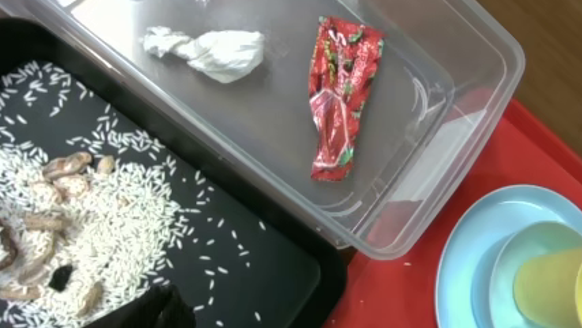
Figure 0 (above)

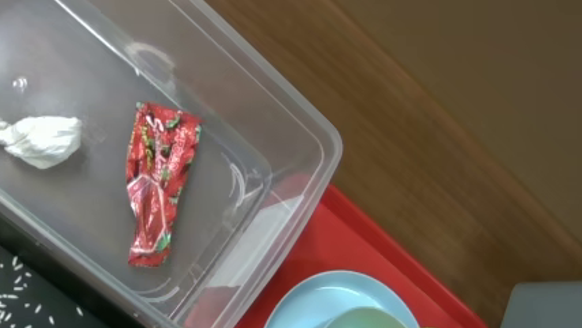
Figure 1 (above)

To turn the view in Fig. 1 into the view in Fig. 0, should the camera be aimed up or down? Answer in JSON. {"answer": "down"}
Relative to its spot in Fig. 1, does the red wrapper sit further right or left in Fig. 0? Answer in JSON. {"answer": "right"}
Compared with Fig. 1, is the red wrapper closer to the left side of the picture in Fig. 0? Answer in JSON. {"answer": "no"}
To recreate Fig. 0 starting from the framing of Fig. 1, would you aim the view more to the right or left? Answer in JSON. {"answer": "left"}
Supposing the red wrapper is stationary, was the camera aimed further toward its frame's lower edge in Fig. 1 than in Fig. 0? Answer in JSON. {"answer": "no"}
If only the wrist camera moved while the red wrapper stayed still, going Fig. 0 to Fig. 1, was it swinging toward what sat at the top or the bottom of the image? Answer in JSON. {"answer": "the top"}
